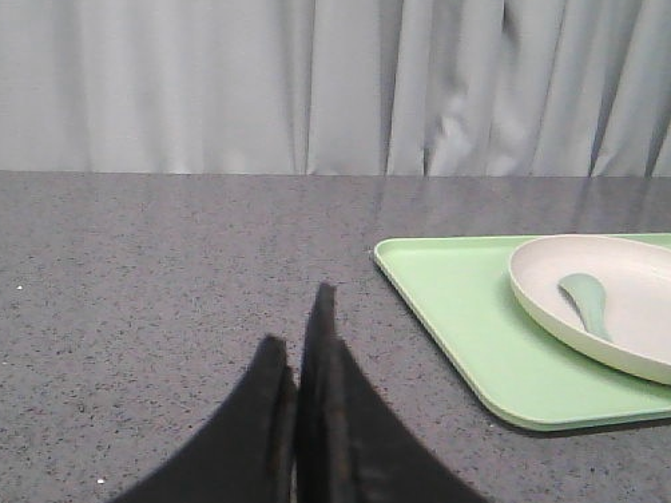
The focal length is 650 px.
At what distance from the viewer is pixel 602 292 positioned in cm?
57.2

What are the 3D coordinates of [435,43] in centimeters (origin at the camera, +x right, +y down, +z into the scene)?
(12.4, -25.8, 81.7)

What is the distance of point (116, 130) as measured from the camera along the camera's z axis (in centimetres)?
75.0

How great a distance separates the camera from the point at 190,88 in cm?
75.2

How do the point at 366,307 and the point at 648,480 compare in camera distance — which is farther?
the point at 366,307

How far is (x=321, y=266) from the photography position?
0.59 m

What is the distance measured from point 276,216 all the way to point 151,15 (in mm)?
260

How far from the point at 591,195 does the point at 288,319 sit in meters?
0.54

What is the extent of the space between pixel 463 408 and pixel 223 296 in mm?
209

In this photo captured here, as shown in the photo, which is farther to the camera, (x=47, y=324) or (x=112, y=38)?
(x=112, y=38)

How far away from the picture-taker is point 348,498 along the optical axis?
2.90 inches

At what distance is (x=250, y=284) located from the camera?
55.0 cm

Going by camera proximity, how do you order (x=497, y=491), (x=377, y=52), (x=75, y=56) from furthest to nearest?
1. (x=377, y=52)
2. (x=75, y=56)
3. (x=497, y=491)

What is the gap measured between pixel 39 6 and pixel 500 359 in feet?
1.89

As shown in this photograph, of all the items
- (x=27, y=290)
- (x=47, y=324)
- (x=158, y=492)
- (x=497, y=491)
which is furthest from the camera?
(x=27, y=290)

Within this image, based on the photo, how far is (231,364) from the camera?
0.44m

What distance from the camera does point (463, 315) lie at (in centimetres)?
53.5

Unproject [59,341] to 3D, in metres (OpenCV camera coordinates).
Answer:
(-0.189, 0.062, 0.444)

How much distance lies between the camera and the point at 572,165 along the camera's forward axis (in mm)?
950

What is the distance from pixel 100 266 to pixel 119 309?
7.7 centimetres

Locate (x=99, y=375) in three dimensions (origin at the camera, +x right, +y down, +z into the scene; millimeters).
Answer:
(-151, 79, 416)

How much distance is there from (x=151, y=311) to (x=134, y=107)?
340 millimetres

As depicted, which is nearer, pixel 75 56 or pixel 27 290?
pixel 27 290
